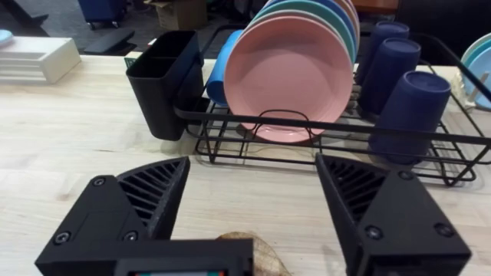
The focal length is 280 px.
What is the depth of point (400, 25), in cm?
46.6
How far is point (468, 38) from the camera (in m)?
1.304
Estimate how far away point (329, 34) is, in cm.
35.4
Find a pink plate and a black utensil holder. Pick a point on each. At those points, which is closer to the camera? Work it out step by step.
Pink plate: pixel (288, 73), depth ≈ 39.5 cm
Black utensil holder: pixel (163, 80), depth ≈ 31.7 cm
Depths: 31.7 < 39.5
Answer: black utensil holder
